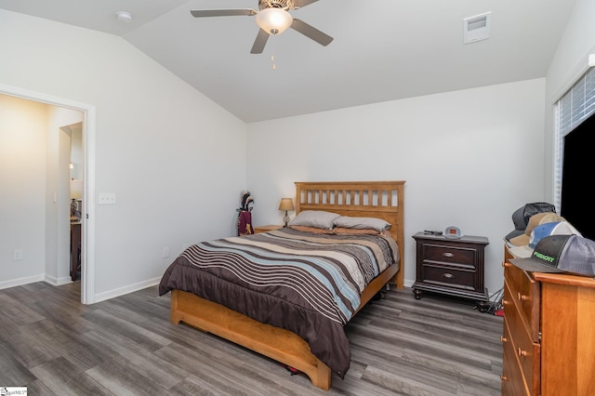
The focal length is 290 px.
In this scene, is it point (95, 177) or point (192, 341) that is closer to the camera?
point (192, 341)

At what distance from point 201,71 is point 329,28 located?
1900 mm

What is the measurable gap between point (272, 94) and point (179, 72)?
1.30 m

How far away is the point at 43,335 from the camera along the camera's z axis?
95.6 inches

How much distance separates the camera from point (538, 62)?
2.83 metres

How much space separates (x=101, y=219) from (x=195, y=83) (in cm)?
223

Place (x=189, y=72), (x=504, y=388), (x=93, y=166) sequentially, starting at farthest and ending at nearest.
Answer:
(x=189, y=72) > (x=93, y=166) > (x=504, y=388)

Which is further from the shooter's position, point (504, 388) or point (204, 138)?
point (204, 138)

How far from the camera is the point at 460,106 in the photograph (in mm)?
3416

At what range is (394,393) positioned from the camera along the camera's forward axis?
1.76m

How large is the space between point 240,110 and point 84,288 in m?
3.27

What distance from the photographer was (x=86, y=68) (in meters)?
3.10

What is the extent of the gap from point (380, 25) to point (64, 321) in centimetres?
410

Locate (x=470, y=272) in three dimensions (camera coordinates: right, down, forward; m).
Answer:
(1.83, 0.79, 3.02)

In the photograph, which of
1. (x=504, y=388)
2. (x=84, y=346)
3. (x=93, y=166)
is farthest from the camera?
(x=93, y=166)

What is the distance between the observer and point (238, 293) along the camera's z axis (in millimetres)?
2143

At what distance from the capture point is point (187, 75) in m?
3.97

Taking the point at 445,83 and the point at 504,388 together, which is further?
the point at 445,83

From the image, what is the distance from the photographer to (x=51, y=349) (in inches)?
87.4

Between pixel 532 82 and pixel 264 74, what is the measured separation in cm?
305

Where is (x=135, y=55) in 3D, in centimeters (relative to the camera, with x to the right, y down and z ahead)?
(-200, -176, 352)

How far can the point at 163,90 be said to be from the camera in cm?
384

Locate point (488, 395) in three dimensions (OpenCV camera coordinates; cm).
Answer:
(116, 120, 173)
